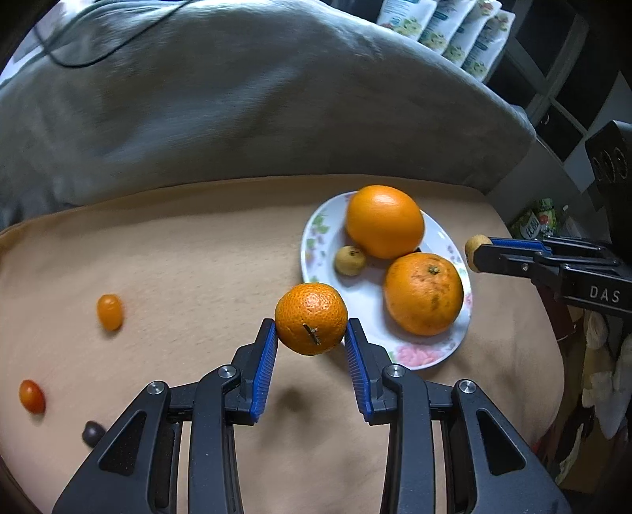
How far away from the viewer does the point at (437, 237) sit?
23.7 cm
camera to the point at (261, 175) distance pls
21.8 cm
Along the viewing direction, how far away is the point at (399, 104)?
18.7 cm
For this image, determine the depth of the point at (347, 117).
18.8 cm
